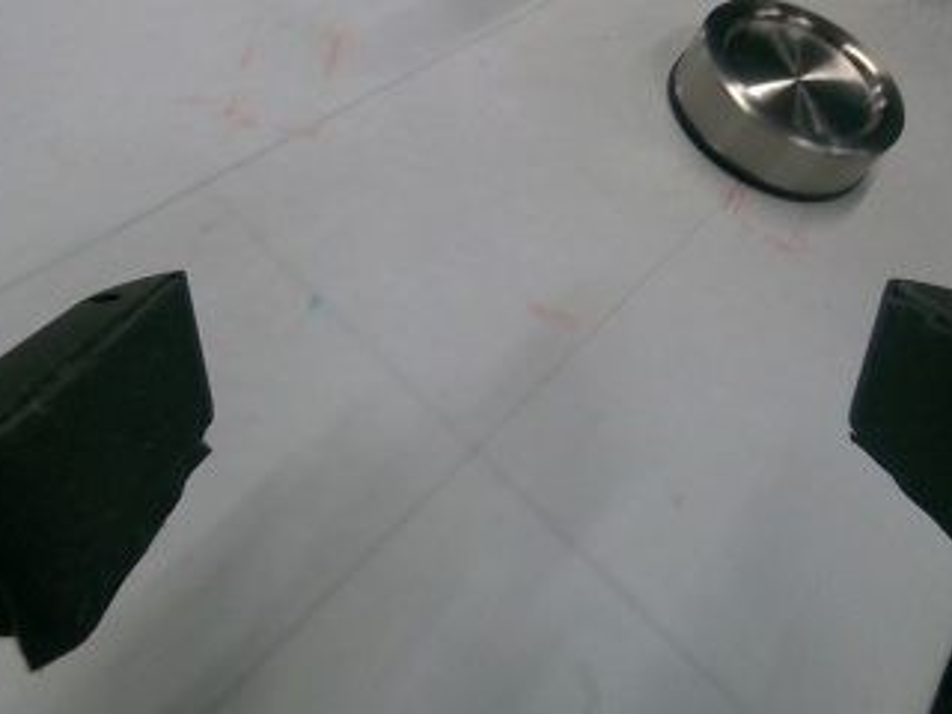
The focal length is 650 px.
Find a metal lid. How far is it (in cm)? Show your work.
Pixel: (786, 96)
Edges: (694, 39), (875, 159)
Size in the image = √((875 − 694)² + (159 − 39)²) = 217 px
Physical size ≈ 6.7 cm
Distance = focal length × physical size / size in the image = 650 × 6.7 / 217 = 20.1 cm
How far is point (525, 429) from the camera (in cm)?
14.5
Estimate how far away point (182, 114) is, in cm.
16.5
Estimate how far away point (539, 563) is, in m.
0.132
